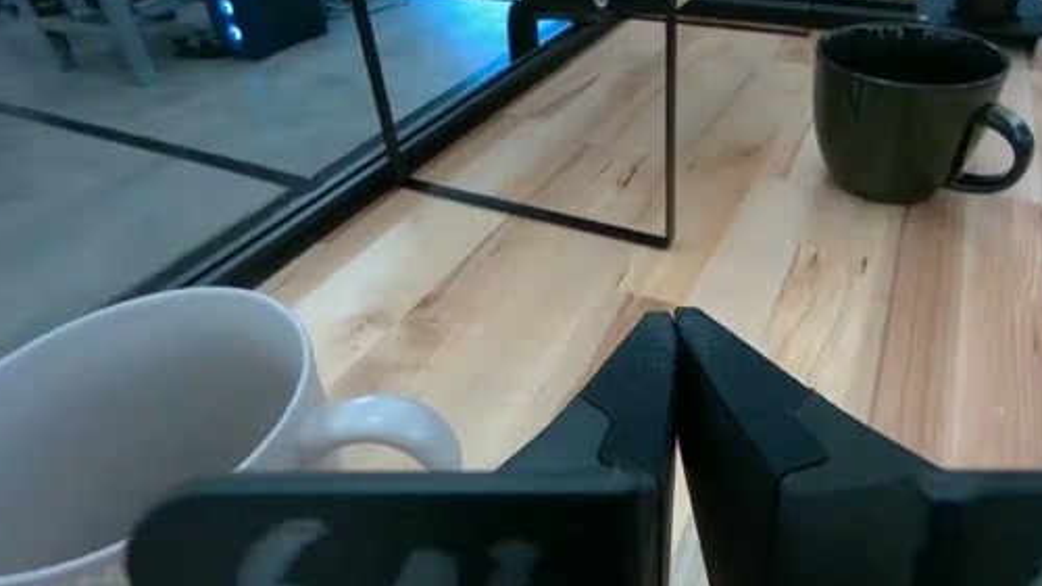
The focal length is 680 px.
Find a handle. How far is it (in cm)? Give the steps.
Position in the image: (990, 117)
Opposite edges: (981, 192), (1010, 112)
Span in the image = sqrt((1010 - 981)^2 + (192 - 112)^2) = 85 px
Actual span: about 5.2 cm
Distance = focal length * actual span / span in the image = 680 * 5.2 / 85 = 41.6 cm
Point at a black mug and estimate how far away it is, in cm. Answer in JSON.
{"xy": [922, 69], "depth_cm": 44.8}
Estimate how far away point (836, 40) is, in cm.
43.6
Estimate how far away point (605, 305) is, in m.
0.358
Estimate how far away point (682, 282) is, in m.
0.372
